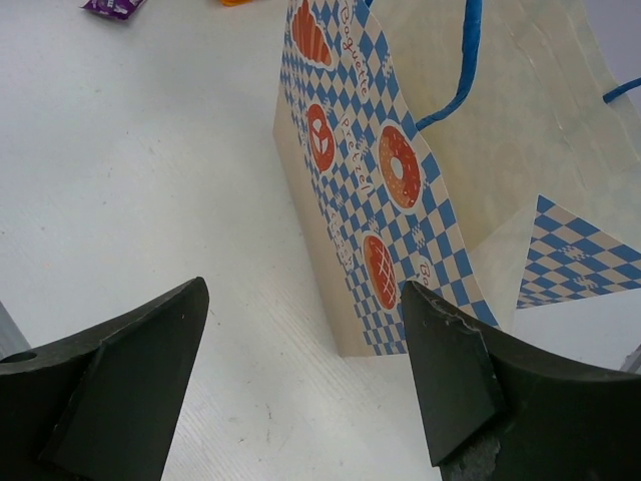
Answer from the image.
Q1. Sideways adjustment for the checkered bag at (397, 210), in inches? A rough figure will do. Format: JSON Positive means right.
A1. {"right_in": 2}

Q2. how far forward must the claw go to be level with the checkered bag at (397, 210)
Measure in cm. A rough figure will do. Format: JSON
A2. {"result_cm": 8}

